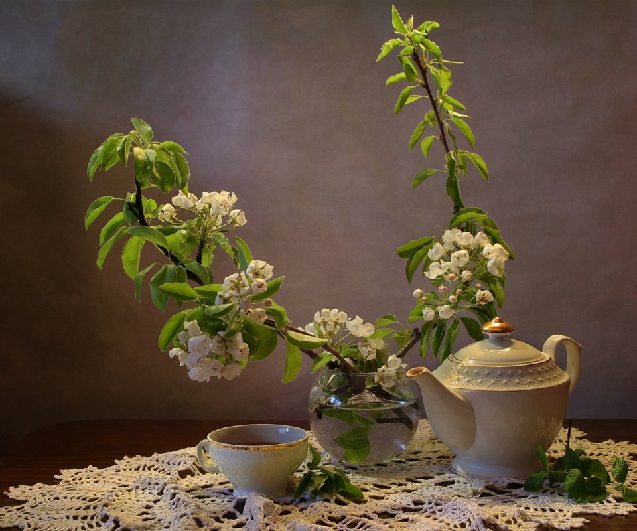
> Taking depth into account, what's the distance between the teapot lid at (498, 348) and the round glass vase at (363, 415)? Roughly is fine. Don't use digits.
nineteen centimetres
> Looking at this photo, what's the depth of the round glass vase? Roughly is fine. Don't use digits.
one hundred thirty-two centimetres
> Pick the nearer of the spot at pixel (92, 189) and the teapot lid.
the teapot lid
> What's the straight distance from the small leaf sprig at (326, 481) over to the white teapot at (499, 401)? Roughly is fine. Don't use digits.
twenty-three centimetres
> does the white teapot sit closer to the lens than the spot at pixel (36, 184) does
yes
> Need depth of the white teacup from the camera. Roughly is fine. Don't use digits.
one hundred twenty centimetres
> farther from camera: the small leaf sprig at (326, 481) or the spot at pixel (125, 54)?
the spot at pixel (125, 54)
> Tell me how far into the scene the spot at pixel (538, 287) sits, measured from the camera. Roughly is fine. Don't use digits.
one hundred seventy-eight centimetres
